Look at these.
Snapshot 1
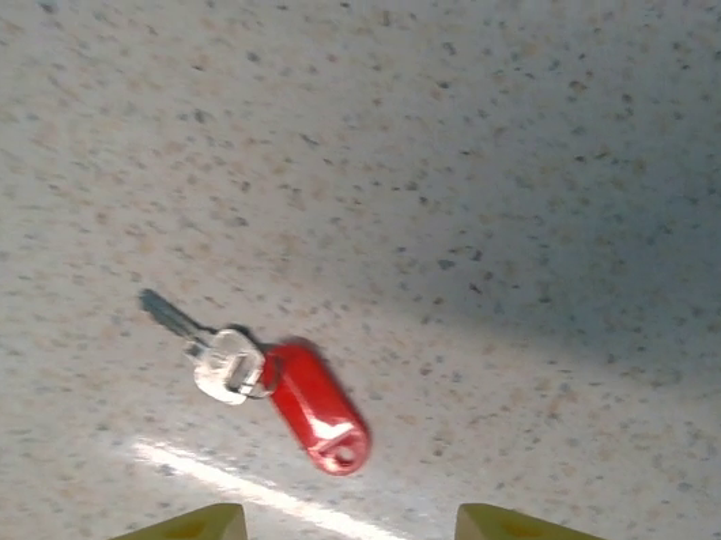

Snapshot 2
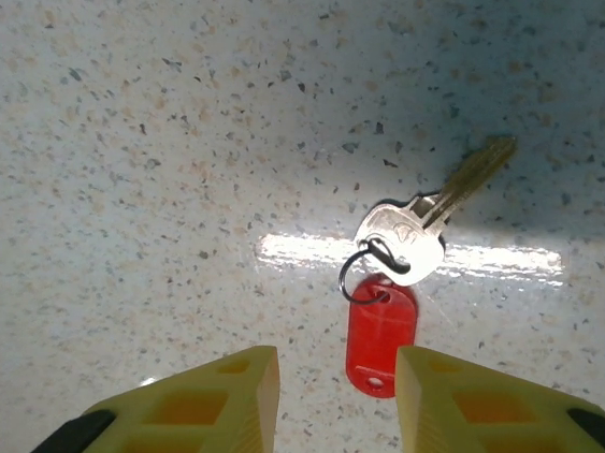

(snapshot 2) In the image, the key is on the right.
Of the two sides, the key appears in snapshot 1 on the left.
